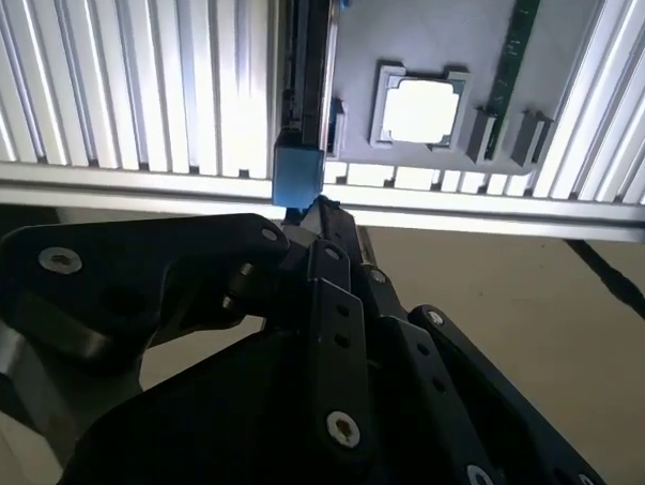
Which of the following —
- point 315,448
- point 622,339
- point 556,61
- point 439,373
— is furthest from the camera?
point 622,339

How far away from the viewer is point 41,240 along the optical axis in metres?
0.074

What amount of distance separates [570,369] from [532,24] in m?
1.688

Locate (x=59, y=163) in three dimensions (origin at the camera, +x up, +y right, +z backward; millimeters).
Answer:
(65, -215, -339)

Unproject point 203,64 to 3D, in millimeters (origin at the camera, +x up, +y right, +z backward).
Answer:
(128, -85, -301)

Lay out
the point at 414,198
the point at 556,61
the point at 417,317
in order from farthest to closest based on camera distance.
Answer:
the point at 414,198, the point at 556,61, the point at 417,317

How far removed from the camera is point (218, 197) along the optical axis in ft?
1.191

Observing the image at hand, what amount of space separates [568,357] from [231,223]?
1784 millimetres

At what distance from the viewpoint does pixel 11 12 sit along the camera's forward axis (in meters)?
0.281

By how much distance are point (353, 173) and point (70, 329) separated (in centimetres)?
29.9

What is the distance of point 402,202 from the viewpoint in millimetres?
363

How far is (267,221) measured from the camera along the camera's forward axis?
4.78 inches

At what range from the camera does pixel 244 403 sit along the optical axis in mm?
73

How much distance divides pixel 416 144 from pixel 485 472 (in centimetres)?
28.2

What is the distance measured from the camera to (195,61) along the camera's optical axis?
0.984 feet

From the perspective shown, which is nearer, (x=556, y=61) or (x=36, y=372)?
(x=36, y=372)

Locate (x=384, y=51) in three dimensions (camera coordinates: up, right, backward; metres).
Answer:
(0.132, 0.043, -0.292)

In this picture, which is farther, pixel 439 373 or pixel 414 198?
pixel 414 198

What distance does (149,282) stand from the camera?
0.259 ft

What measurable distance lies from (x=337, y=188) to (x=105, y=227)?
279mm

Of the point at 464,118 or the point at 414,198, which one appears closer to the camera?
the point at 464,118

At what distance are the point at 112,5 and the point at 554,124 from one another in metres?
0.315

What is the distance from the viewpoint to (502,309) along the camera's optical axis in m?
1.467
